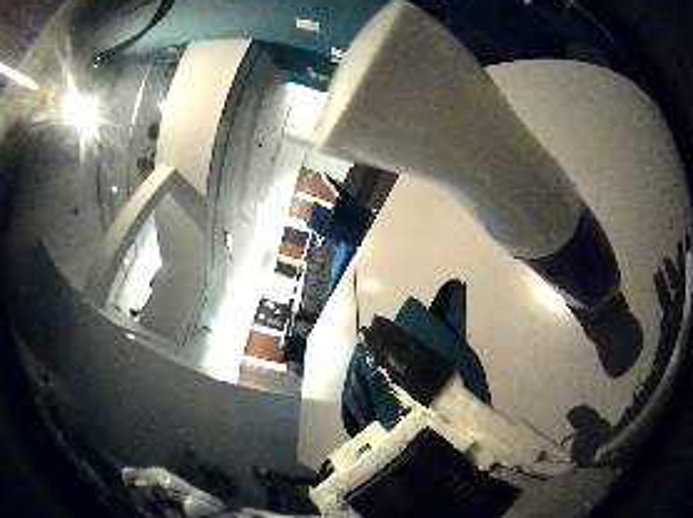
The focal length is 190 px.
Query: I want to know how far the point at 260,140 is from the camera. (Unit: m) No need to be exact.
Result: I'd estimate 4.3 meters.
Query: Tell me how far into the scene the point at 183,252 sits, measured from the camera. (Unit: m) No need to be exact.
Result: Roughly 3.5 meters from the viewpoint.
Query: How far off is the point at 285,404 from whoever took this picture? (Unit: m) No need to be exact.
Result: About 1.7 meters from the camera.
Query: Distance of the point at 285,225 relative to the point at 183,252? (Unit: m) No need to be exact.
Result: About 3.4 meters, straight-line.
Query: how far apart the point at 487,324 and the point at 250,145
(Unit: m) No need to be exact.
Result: Roughly 5.5 meters in a straight line.
